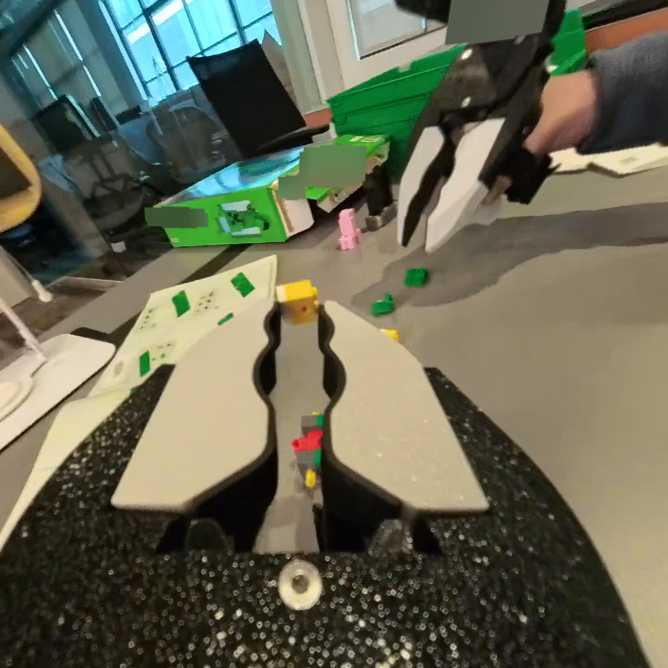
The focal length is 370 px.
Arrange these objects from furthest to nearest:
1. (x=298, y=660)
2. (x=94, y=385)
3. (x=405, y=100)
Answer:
(x=405, y=100) > (x=94, y=385) > (x=298, y=660)

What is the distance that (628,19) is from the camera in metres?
0.56

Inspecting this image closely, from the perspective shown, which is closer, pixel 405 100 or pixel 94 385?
pixel 94 385

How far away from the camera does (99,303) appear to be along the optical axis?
0.51 m

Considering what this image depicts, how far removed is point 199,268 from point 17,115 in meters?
3.83

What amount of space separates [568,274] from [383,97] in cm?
39.1

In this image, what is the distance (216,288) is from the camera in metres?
0.43

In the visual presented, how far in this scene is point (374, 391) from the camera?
0.294ft

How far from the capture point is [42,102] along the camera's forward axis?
14.471ft

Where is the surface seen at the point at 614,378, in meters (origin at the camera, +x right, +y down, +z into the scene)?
(0.145, 0.023, 0.211)

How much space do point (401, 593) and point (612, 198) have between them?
424 millimetres

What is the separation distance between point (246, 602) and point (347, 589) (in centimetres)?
1.3

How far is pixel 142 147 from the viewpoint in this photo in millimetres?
3349

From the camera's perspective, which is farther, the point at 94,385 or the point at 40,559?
the point at 94,385

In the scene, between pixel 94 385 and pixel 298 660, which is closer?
pixel 298 660

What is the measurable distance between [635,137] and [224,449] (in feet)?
1.11

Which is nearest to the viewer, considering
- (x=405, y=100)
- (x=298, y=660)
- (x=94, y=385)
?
(x=298, y=660)

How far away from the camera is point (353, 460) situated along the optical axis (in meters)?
0.07

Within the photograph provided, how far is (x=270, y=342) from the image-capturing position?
102 millimetres

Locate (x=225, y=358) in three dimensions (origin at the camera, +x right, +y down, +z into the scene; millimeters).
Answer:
(-30, 6, 95)

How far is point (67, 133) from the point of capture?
4297mm

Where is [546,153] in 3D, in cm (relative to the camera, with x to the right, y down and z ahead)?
(15.6, -13.6, 29.3)

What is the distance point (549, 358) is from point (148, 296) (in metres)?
0.46
